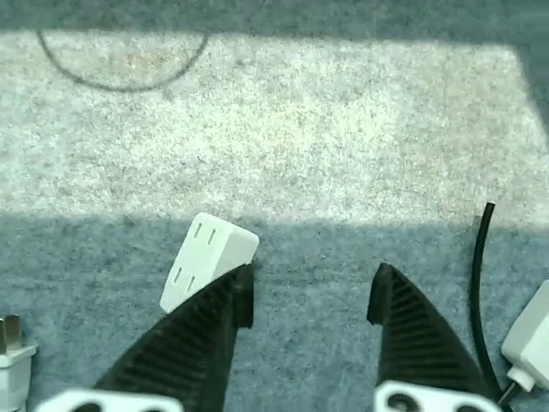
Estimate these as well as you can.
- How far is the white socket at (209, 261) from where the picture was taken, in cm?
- 16.8 cm or so.
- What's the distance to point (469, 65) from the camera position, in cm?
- Around 22.8 cm.
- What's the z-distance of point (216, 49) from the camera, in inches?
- Looks like 8.3 in.
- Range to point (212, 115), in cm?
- 20.5 cm or so.
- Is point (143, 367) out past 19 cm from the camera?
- nope
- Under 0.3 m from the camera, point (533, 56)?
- yep
